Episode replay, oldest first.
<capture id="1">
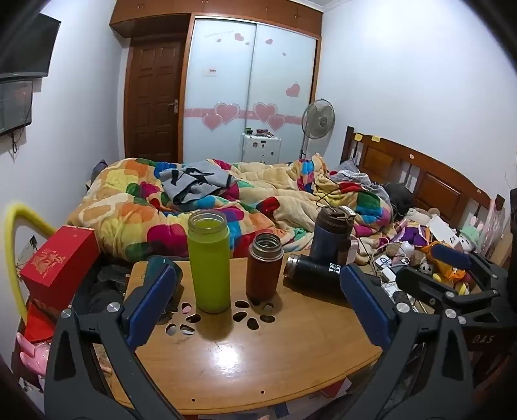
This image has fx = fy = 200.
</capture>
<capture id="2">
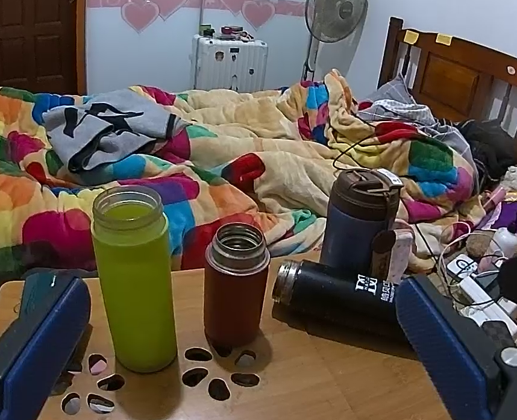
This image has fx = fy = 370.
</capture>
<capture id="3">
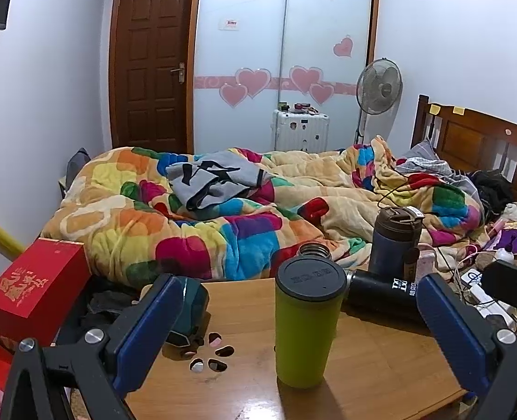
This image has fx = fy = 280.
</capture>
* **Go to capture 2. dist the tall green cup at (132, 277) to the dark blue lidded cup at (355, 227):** 9.7 inches
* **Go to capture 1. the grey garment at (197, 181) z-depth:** 33.2 inches
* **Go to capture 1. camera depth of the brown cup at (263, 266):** 12.3 inches
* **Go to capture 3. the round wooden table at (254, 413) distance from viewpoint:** 11.0 inches
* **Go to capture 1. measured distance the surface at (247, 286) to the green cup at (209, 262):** 5.1 inches
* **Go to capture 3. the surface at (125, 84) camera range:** 95.6 inches
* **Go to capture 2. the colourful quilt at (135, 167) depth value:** 30.1 inches
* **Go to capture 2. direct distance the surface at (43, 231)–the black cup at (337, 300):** 18.4 inches
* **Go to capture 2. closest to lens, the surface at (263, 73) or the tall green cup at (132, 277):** The tall green cup at (132, 277)
